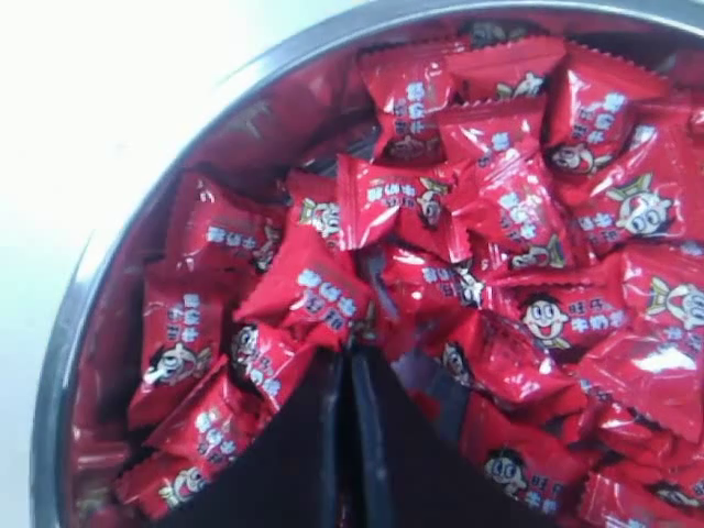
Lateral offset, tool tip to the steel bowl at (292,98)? Best guess: 0.015 m to the left.
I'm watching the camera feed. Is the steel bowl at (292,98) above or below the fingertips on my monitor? The steel bowl at (292,98) appears above the fingertips in the image.
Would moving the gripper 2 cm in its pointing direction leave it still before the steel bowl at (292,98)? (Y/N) Y.
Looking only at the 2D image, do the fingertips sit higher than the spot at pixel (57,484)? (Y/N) Y.
